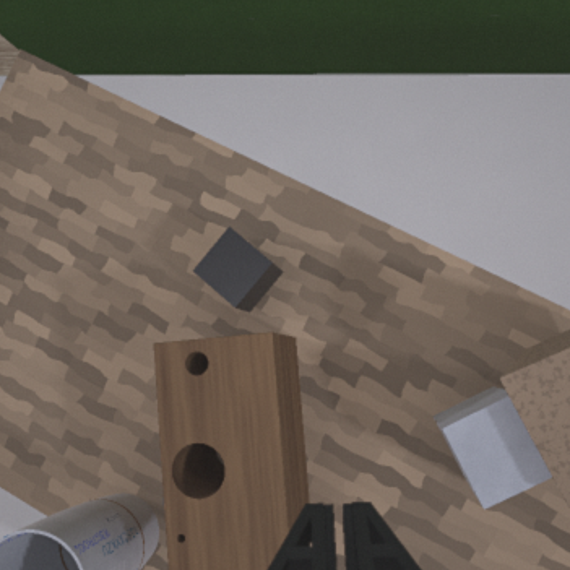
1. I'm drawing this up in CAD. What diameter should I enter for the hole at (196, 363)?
14 mm.
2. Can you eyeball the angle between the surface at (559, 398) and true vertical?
66°.
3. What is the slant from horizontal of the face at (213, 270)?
0°.
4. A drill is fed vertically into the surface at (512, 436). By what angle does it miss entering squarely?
0°.
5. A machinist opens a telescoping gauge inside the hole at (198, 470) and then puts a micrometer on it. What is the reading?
32 mm.
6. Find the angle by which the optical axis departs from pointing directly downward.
13°.
